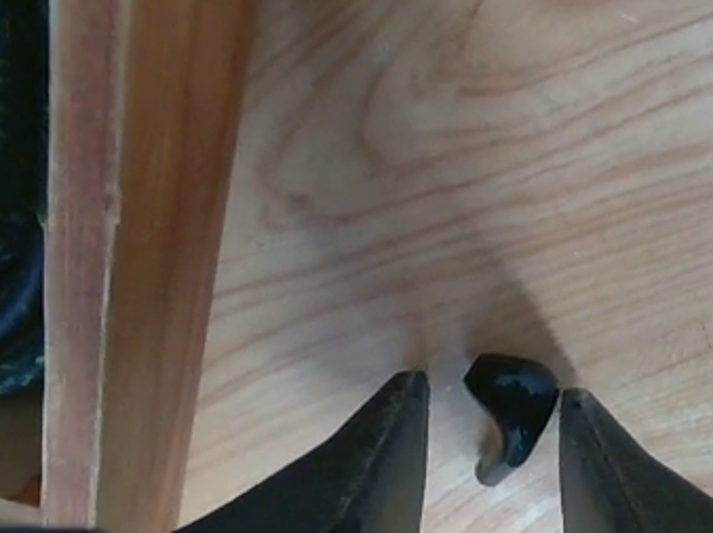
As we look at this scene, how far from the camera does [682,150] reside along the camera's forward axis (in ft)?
0.388

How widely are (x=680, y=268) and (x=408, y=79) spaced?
0.054 meters

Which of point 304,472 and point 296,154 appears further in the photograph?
point 296,154

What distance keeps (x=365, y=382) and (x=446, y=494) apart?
33 millimetres

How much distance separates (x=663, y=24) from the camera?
109 mm

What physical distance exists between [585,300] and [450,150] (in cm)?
3.5

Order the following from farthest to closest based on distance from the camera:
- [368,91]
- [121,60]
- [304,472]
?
[368,91], [304,472], [121,60]

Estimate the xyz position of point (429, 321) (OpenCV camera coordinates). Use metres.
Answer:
(0.013, 0.010, 0.143)

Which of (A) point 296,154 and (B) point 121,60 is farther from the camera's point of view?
(A) point 296,154

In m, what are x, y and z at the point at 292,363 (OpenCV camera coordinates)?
(-0.011, 0.018, 0.153)

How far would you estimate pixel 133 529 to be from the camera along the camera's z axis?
0.446 feet

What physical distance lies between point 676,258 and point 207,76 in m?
0.077

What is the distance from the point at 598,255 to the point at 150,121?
7.6cm

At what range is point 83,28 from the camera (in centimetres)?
7.1

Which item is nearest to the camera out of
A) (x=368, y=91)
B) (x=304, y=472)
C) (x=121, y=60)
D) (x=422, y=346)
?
(x=121, y=60)

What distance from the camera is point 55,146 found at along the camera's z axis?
7.8 cm

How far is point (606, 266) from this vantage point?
0.131 metres

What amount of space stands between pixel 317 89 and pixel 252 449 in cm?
7.7

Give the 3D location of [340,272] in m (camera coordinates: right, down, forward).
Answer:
(-0.002, 0.001, 0.141)

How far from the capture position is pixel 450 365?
148 mm

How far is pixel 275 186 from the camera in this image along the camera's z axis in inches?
5.27

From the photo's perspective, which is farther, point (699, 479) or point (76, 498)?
point (699, 479)

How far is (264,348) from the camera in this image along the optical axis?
15.2 centimetres
